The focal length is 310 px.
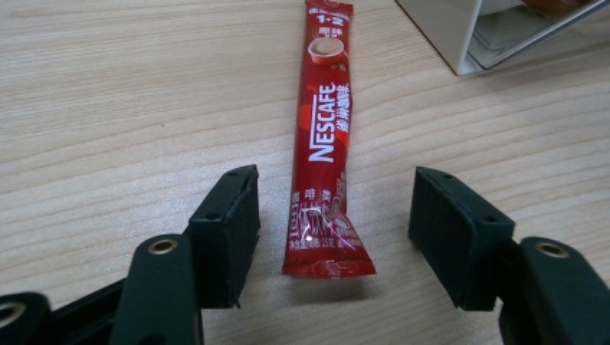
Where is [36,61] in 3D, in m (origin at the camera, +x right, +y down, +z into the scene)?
(-0.128, -0.053, 0.148)

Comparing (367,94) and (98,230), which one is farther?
(367,94)

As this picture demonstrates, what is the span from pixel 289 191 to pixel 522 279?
7.4 centimetres

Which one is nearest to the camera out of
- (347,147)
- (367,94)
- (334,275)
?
(334,275)

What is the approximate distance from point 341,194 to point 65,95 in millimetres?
130

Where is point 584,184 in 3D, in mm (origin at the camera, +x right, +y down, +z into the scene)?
(105, 5, 115)

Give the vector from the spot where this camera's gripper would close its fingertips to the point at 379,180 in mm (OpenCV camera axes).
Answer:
(17, -4, 4)

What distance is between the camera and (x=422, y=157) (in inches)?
4.79

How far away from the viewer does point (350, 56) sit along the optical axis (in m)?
0.152

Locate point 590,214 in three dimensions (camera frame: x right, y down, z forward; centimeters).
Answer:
(10.1, 1.5, 10.9)

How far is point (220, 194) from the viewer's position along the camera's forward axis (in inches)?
3.01

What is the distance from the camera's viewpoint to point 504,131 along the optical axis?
12.8 cm

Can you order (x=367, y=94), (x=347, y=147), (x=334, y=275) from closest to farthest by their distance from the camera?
(x=334, y=275) → (x=347, y=147) → (x=367, y=94)

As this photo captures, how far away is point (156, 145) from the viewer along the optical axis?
12.4cm

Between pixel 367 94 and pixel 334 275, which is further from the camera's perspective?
pixel 367 94

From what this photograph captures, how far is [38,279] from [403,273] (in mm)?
115

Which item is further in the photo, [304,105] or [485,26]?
[485,26]

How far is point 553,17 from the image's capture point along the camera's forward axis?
4.42 inches

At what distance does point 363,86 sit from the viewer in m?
0.141

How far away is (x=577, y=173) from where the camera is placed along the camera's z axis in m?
0.118

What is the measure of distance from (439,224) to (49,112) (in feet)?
0.516

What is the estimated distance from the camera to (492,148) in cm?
12.4

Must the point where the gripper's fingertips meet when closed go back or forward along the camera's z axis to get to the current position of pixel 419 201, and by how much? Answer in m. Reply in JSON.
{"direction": "back", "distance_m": 0.029}

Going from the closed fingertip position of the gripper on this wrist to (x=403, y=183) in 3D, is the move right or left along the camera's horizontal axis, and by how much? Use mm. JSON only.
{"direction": "right", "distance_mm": 26}

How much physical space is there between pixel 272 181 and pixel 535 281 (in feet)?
0.272

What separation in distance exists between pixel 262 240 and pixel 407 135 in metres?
0.071

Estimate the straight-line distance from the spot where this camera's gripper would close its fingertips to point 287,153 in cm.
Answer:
2.4
